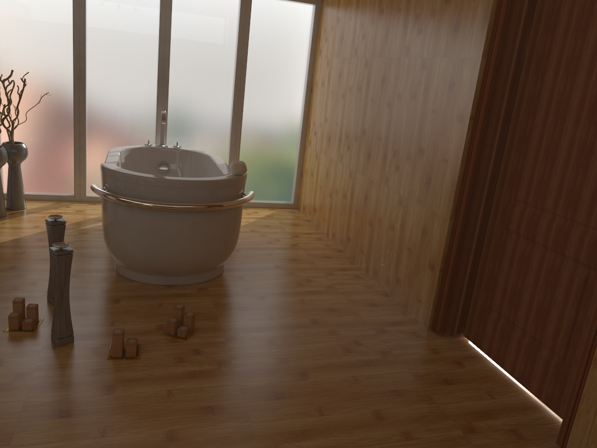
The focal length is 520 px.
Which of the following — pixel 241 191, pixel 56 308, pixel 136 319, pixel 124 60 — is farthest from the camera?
pixel 124 60

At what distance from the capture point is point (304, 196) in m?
5.11

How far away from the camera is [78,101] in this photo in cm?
443

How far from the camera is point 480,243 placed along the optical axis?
108 inches

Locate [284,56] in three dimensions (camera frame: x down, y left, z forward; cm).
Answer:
(-158, 13, 486)

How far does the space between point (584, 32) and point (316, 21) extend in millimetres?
3039

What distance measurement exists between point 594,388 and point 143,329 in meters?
1.99

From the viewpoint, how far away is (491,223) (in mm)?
2686

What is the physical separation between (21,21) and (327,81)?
2559mm

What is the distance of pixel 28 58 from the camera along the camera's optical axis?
168 inches

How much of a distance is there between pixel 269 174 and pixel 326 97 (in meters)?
1.00

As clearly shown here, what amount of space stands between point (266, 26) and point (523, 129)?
2968mm

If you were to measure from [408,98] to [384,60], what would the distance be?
474mm

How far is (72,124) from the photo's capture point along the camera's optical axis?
14.8 feet

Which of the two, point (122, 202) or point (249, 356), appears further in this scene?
point (122, 202)

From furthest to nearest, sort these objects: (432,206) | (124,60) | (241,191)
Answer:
(124,60), (241,191), (432,206)

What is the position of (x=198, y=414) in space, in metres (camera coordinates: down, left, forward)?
(0.74, 0.39, 2.02)

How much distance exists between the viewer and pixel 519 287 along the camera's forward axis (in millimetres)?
2491

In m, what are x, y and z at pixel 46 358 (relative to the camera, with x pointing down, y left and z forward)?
(0.59, 1.10, 2.27)

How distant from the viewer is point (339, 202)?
4260 millimetres

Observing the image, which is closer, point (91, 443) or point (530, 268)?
point (91, 443)

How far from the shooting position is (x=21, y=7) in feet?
13.6

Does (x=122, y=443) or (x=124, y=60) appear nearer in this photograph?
(x=122, y=443)
